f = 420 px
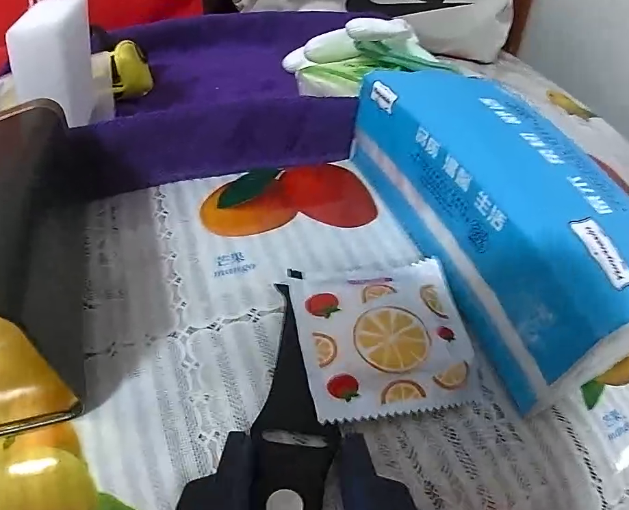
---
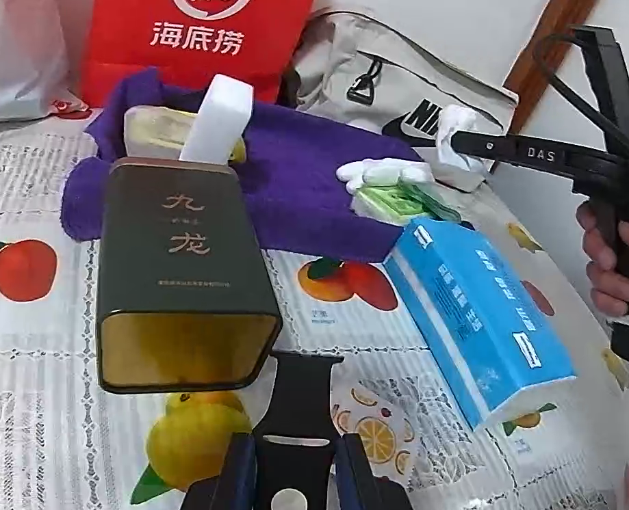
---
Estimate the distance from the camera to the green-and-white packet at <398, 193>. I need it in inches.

The camera depth at the green-and-white packet at <398, 193> is 15.4 in.

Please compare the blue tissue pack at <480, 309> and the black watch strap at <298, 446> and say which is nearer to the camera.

In this photo, of the blue tissue pack at <480, 309> and the black watch strap at <298, 446>, the one closer to the camera is the black watch strap.

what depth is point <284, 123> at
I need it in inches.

From where the picture was taken, point <284, 123> is about 18.1 in away.

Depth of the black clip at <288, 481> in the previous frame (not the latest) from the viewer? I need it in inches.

The black clip at <288, 481> in the previous frame (not the latest) is at a depth of 4.2 in.

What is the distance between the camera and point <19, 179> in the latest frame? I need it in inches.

Point <19, 179> in the latest frame lies at roughly 10.6 in from the camera.

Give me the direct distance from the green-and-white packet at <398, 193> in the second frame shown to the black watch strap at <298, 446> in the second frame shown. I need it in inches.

As the crow flies, the green-and-white packet at <398, 193> in the second frame shown to the black watch strap at <298, 446> in the second frame shown is 12.3 in.

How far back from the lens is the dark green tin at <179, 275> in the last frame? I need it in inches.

The dark green tin at <179, 275> in the last frame lies at roughly 6.6 in from the camera.

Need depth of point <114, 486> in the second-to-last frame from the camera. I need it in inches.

Looking through the camera, point <114, 486> in the second-to-last frame is about 4.0 in away.

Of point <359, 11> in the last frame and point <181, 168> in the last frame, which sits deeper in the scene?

Seen from the camera, of point <359, 11> in the last frame and point <181, 168> in the last frame the further one is point <359, 11> in the last frame.

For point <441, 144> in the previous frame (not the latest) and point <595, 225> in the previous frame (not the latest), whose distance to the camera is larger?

Checking point <441, 144> in the previous frame (not the latest) against point <595, 225> in the previous frame (not the latest), the farther from the camera turns out to be point <441, 144> in the previous frame (not the latest).

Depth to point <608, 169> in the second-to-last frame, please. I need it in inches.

The estimated depth of point <608, 169> in the second-to-last frame from the camera is 11.4 in.

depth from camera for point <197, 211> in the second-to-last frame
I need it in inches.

Point <197, 211> in the second-to-last frame is at a depth of 7.5 in.

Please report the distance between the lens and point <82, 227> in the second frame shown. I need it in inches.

The estimated depth of point <82, 227> in the second frame shown from the camera is 9.5 in.

